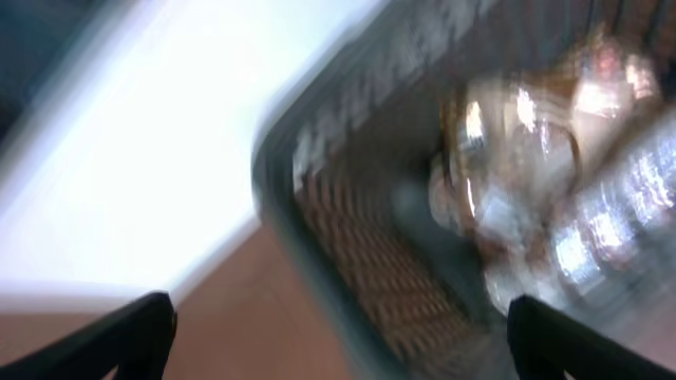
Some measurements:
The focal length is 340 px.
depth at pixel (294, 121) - 0.357 m.
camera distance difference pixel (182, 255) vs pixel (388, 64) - 0.349 m.
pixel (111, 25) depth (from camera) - 0.381 m.
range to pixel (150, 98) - 0.448 m.
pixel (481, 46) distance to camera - 0.410 m.
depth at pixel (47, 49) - 0.380 m.
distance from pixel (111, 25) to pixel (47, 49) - 0.076 m.
